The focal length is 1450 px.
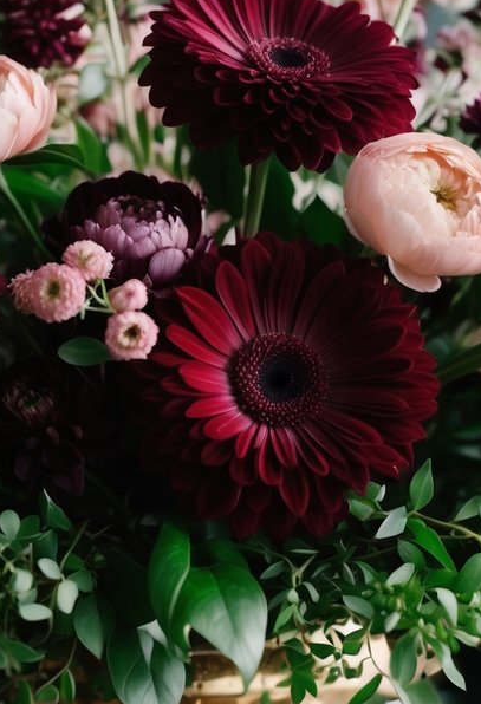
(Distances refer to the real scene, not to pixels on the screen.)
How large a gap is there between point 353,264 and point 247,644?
161mm

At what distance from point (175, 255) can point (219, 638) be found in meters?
0.16

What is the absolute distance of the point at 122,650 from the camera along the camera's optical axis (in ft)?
1.99

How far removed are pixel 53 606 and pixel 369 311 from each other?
18 centimetres

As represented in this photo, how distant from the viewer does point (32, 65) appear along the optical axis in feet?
2.37

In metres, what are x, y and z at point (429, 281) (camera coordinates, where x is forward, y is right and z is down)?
(0.60, 0.08, -0.03)

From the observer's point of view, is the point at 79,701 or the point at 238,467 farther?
the point at 79,701

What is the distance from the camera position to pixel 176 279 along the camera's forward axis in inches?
24.0

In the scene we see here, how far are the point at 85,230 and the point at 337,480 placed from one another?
0.15 meters

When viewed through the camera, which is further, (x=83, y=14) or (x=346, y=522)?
(x=83, y=14)

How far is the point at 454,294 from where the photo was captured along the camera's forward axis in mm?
717

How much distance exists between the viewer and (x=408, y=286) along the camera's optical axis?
62 centimetres

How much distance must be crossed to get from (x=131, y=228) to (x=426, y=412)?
142 mm

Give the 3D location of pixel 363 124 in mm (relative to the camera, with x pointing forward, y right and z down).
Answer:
(585, 50, -93)

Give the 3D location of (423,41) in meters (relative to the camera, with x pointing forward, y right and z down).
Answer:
(0.88, 0.11, -0.19)

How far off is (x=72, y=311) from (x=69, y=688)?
0.50 feet

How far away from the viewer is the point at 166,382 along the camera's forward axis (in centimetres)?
57

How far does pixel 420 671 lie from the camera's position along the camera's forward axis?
70 cm

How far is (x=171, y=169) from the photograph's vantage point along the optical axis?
2.67 feet

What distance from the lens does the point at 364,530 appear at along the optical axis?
2.15 ft
